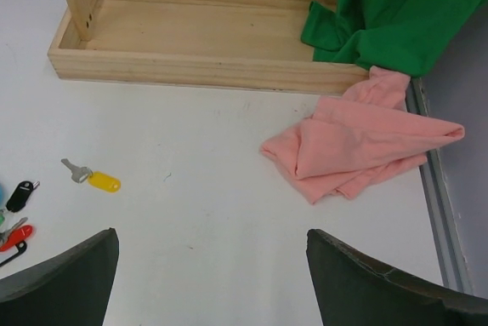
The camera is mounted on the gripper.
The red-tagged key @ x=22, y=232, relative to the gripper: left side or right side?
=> With the gripper as reference, the red-tagged key @ x=22, y=232 sits to the left.
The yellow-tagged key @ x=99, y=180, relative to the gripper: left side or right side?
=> With the gripper as reference, the yellow-tagged key @ x=99, y=180 sits to the left.
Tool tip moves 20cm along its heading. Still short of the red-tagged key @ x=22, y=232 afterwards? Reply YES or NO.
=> NO
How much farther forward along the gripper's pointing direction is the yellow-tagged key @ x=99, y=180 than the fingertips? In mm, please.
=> Along the gripper's pointing direction, the yellow-tagged key @ x=99, y=180 lies ahead of the fingertips by 230mm.
